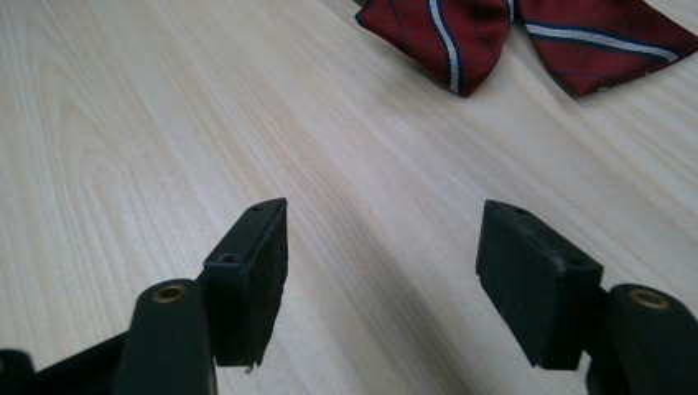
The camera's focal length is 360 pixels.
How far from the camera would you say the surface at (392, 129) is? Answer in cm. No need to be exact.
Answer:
The surface at (392, 129) sits about 16 cm away.
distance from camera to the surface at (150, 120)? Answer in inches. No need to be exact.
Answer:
Its depth is about 7 in.
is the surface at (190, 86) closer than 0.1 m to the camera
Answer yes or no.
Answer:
no
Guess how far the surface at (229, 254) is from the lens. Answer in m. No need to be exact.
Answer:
About 0.07 m from the camera.
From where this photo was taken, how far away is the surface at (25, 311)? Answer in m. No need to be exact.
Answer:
The camera is 0.15 m from the surface at (25, 311).
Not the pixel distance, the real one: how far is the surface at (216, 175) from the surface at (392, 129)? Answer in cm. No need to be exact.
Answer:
Around 8 cm, point to point.
